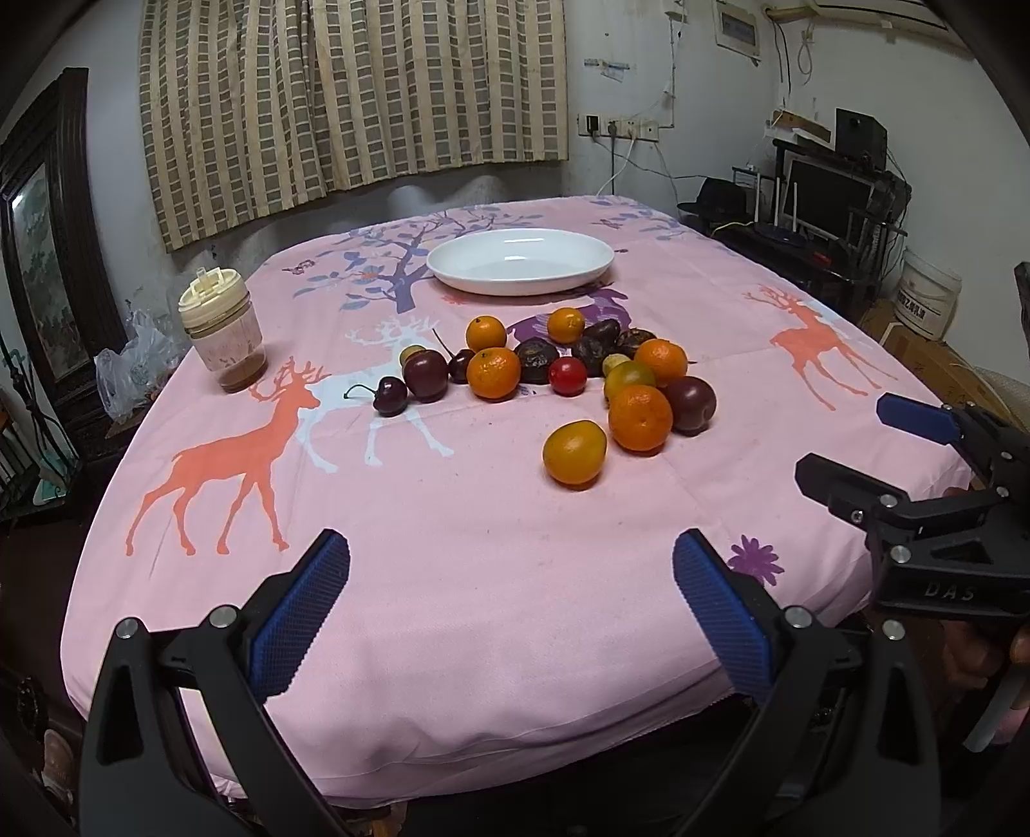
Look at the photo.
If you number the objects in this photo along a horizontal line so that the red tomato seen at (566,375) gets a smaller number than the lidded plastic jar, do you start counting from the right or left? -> Right
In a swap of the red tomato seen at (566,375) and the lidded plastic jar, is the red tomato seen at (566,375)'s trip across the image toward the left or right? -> Left
